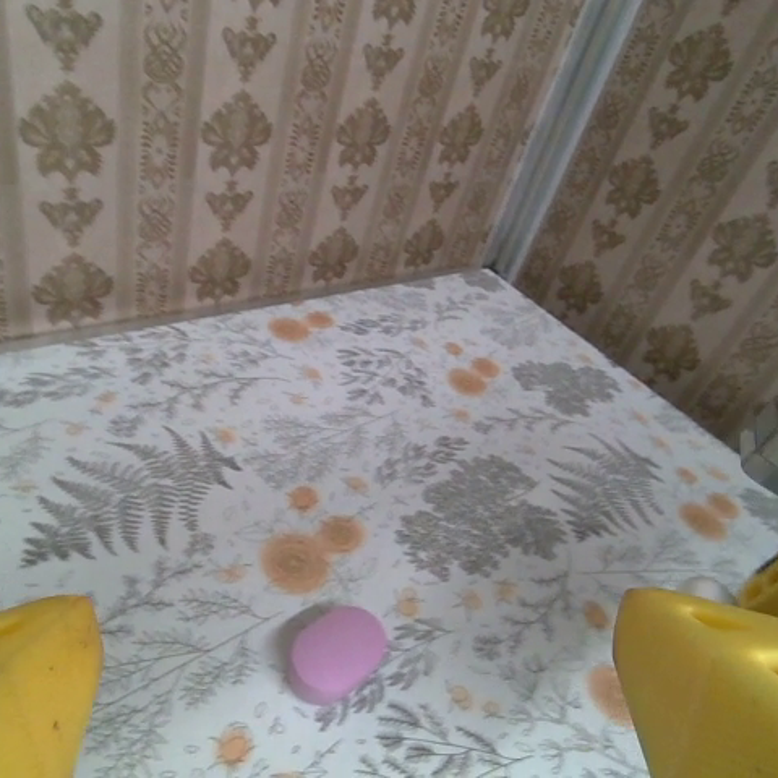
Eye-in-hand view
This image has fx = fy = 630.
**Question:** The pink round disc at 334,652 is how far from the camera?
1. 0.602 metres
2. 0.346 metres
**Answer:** 2.

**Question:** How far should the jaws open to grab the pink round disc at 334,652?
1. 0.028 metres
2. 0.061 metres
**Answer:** 2.

